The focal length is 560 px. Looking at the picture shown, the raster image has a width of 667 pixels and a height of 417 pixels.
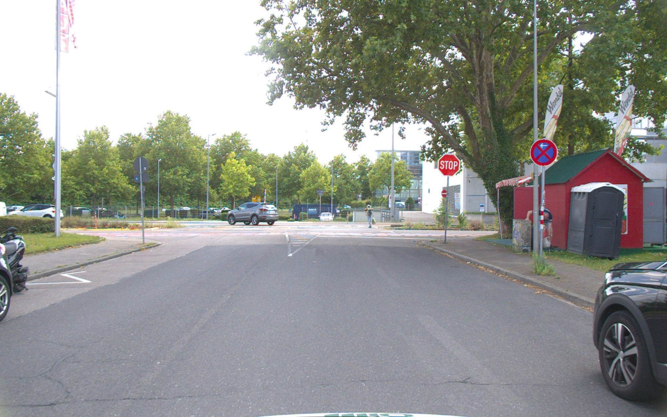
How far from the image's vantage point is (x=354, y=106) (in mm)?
29329

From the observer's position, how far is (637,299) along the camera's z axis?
4.60 meters

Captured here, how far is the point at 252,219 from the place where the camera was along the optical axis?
43206mm

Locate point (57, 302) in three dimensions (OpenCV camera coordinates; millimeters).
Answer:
(-4554, 1505, 9092)

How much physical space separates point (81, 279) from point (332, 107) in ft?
53.0

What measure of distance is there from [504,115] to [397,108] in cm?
519

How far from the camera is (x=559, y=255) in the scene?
16152 mm

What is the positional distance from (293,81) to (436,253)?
1118 cm

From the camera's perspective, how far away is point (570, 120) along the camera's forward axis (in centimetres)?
2454

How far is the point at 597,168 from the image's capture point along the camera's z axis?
1777 cm

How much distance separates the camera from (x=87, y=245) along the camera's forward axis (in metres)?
19.9

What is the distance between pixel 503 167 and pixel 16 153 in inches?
2710

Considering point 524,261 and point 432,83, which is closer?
point 524,261

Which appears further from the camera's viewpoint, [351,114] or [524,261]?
[351,114]

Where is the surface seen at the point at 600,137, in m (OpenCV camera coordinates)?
(11.09, -2.74, 23.81)

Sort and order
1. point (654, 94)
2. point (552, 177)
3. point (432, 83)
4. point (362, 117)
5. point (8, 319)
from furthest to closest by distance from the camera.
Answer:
1. point (432, 83)
2. point (362, 117)
3. point (654, 94)
4. point (552, 177)
5. point (8, 319)

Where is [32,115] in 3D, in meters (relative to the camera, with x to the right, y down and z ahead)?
(-41.24, -11.50, 75.34)

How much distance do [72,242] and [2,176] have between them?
6159 cm

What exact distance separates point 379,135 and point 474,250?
12.4 meters

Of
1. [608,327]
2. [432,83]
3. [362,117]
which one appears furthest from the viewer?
[432,83]

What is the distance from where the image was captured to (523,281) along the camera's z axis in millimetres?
12054

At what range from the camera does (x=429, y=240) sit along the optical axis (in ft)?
81.0

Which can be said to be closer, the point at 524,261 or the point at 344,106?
the point at 524,261
